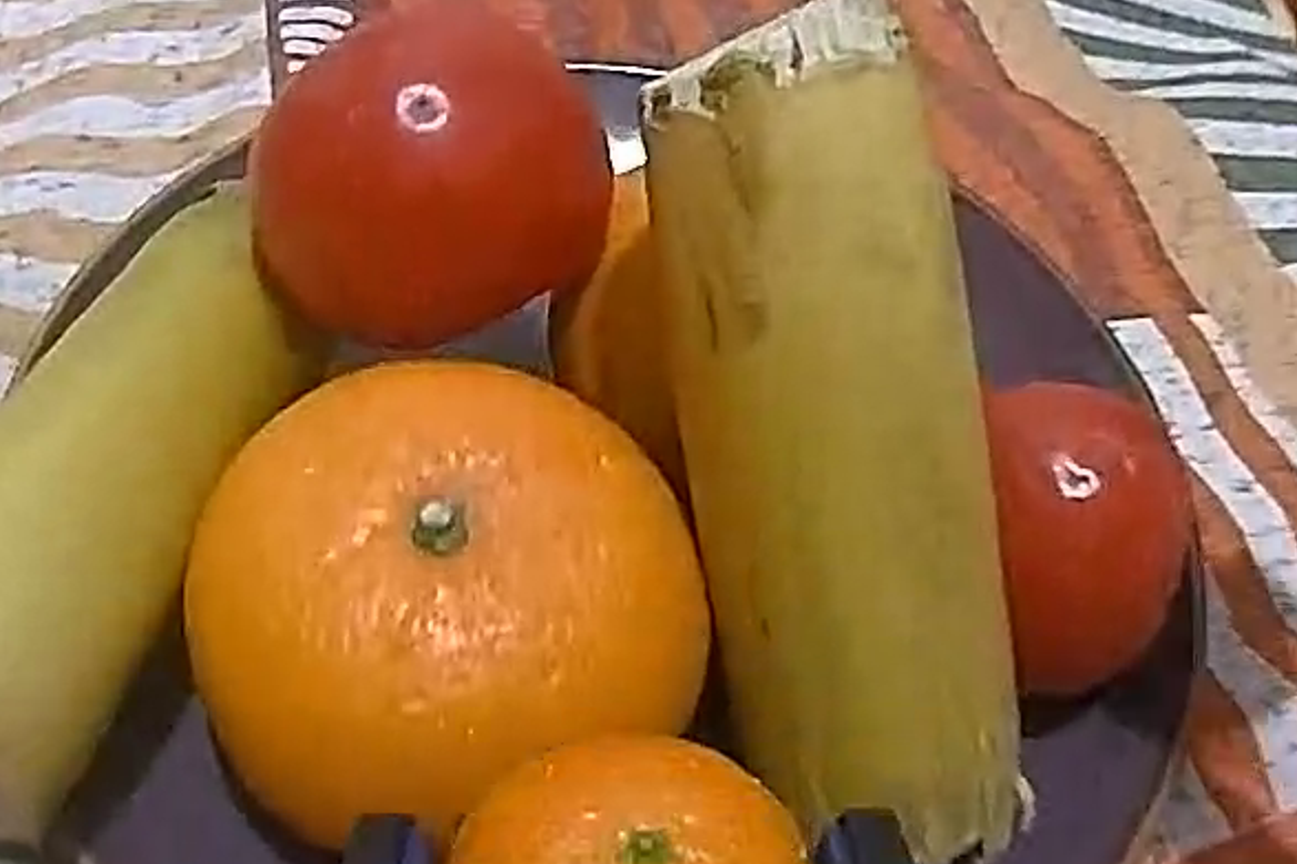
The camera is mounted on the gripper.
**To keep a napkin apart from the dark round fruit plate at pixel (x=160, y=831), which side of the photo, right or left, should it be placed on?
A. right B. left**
A.

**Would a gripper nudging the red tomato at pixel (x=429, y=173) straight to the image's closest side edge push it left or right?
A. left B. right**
A.

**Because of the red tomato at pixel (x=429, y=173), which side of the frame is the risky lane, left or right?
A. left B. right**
A.

